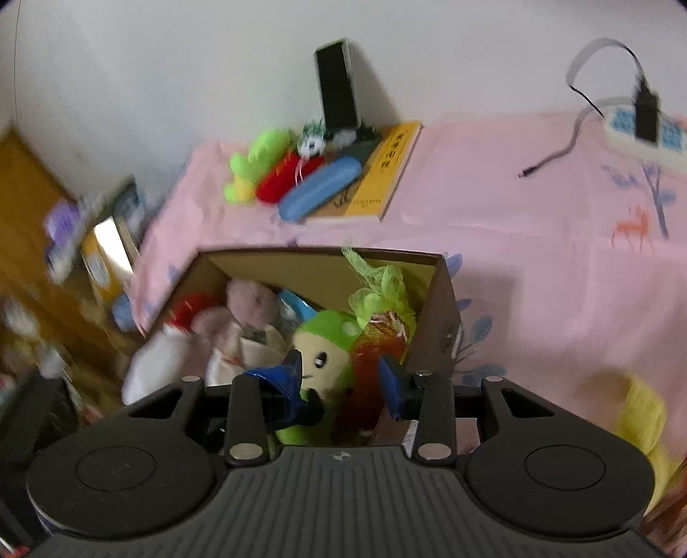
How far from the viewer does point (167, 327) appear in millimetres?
320

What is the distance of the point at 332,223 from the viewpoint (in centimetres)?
45.2

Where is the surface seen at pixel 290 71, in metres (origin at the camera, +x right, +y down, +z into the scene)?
(-0.099, -0.392, 0.512)

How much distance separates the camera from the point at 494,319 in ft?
0.88

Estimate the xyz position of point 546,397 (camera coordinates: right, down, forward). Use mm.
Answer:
(160, 93, 204)

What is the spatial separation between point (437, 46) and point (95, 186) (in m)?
1.75

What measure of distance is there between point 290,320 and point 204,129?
25.99 inches

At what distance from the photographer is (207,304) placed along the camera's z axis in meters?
0.34

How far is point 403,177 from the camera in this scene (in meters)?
0.45

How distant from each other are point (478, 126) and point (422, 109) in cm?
10.4

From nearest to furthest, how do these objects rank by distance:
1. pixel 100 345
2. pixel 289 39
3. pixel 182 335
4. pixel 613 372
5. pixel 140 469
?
pixel 140 469
pixel 613 372
pixel 182 335
pixel 289 39
pixel 100 345

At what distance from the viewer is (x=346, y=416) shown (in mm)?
233

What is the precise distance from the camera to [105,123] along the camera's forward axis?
32.37 inches

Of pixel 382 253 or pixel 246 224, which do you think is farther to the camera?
pixel 246 224

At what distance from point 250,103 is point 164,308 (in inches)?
19.60

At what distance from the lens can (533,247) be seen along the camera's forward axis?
0.29m

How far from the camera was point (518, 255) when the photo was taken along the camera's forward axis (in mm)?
292

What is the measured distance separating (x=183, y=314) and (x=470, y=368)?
0.29 meters

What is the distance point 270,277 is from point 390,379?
260 millimetres

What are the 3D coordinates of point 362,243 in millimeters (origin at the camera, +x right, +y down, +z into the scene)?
(24, -44, 401)

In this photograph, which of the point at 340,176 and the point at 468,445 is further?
the point at 340,176

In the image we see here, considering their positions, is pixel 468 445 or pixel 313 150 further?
pixel 313 150

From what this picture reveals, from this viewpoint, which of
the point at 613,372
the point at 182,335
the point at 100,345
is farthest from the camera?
the point at 100,345
